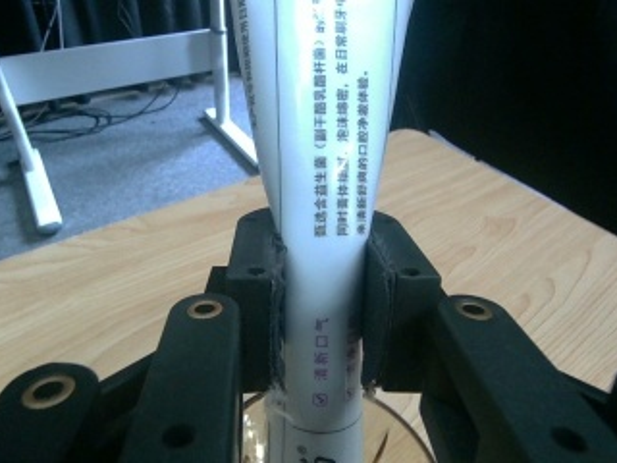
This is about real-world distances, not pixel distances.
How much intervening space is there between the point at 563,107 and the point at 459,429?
1251 millimetres

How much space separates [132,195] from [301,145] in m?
1.414

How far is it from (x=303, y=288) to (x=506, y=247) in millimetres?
340

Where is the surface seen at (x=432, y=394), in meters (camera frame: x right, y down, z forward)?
(0.023, 0.030, 0.079)

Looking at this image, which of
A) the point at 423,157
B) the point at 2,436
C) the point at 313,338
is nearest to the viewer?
the point at 2,436

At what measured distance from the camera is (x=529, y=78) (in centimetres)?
114.8

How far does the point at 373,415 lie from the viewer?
150 mm

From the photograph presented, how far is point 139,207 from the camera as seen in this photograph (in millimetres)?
1320

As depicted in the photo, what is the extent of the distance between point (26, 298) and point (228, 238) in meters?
0.159

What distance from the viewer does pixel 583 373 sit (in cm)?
29.0

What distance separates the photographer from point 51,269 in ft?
1.027

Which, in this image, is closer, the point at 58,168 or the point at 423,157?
the point at 423,157

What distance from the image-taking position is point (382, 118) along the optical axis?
0.280 ft

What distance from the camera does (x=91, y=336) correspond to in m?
0.271

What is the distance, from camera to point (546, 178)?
3.925 feet

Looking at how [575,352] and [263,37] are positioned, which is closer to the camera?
[263,37]

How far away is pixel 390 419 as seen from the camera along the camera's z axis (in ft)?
0.483

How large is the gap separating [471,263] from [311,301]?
0.994 ft

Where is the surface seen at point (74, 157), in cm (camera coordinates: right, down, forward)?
(-88.7, -28.1, 151.3)

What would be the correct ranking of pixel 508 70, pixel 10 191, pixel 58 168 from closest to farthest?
1. pixel 508 70
2. pixel 10 191
3. pixel 58 168

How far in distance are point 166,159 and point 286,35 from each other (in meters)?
1.584

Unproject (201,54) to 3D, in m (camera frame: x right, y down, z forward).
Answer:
(-0.401, -0.658, 1.532)

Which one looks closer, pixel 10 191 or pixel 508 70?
pixel 508 70
